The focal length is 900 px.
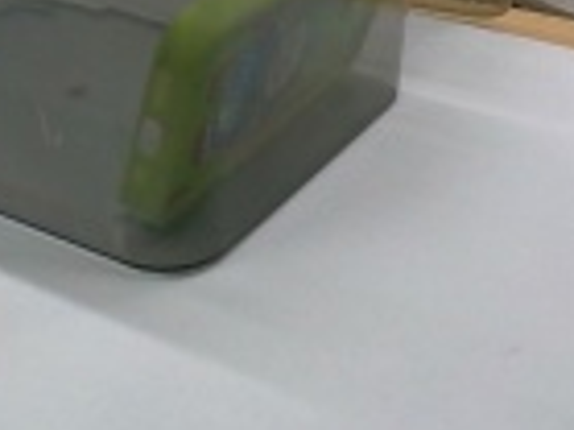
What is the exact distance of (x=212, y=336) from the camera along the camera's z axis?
0.799 feet

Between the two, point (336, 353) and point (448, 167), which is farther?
point (448, 167)

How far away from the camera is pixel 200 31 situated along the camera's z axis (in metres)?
0.23

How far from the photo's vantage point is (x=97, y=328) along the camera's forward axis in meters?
0.25

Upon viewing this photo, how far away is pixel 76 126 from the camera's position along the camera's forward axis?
252 mm

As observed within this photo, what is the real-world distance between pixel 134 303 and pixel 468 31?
0.825 feet

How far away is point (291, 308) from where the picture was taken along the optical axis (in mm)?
256

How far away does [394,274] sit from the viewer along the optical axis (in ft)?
0.88

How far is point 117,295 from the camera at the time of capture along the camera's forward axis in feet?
0.84

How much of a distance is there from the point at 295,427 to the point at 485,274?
8.5cm

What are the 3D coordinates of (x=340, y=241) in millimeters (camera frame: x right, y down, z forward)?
(17, 8, 284)

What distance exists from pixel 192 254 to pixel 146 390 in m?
0.05

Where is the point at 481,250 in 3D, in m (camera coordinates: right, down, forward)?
(0.061, 0.011, 0.281)

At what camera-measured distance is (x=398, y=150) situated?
0.33 metres

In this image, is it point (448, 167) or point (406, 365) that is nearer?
point (406, 365)

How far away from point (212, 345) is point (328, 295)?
0.04 metres

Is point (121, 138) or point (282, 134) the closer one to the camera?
point (121, 138)

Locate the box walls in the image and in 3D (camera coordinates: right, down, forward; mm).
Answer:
(249, 76), at (-10, -39, 252)
